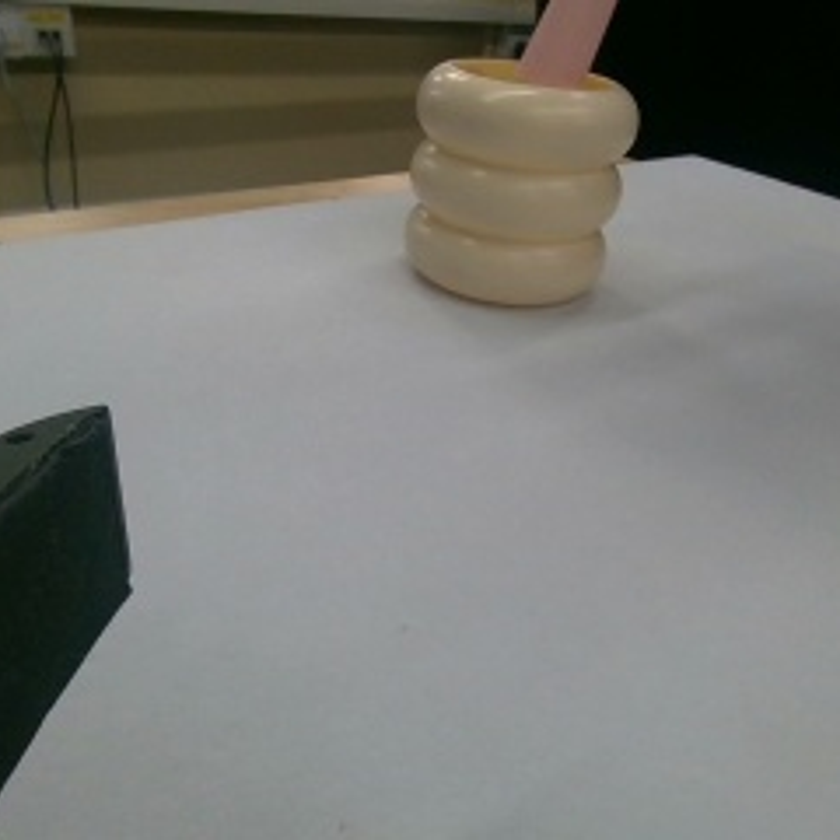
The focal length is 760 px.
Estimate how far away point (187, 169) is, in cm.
156.4
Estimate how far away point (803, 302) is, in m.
0.414
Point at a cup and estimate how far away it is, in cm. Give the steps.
Position in the image: (516, 183)
Endpoints: (495, 303), (531, 85)
Span in pixels = √((531 - 495)² + (303 - 85)²) = 221 px
Physical span ≈ 9.6 cm
Depth = focal length × physical span / span in pixels = 760 × 9.6 / 221 = 33.0 cm
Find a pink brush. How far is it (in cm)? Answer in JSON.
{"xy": [558, 61], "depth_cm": 35.5}
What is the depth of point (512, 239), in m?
0.351
